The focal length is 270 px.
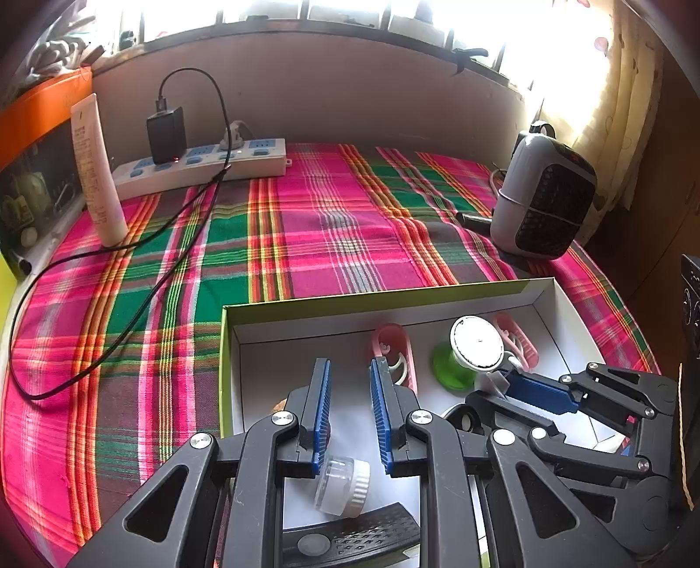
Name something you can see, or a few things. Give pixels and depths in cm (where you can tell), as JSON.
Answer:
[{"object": "white tube", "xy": [99, 171]}, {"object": "grey fan heater", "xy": [542, 196], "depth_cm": 18.8}, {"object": "white lid", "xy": [475, 343], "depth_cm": 13.0}, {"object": "small clear bike light", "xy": [343, 485]}, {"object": "black charger", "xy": [167, 136], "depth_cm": 22.2}]

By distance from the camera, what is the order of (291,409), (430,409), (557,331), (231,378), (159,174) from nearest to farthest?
(291,409) → (231,378) → (430,409) → (557,331) → (159,174)

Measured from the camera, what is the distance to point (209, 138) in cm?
34.9

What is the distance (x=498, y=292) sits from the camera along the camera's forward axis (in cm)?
17.0

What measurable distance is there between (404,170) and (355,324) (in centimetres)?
28.6

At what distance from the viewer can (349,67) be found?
32.8 cm

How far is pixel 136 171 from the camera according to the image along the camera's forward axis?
0.231 metres

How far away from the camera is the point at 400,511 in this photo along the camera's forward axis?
8.6cm

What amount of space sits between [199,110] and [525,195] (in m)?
0.467

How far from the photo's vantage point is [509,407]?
0.109m

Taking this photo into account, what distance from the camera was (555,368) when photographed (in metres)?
0.163

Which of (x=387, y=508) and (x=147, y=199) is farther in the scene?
(x=147, y=199)

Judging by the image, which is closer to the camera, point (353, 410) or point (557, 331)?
point (353, 410)

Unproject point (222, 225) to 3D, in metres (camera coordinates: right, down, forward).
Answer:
(-0.112, -0.063, 0.213)

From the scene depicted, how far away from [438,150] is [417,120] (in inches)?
3.35

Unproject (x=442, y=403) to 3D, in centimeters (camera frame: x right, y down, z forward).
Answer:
(5.3, 6.1, 14.0)

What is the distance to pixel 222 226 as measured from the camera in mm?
213

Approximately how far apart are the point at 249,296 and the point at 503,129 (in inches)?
25.76
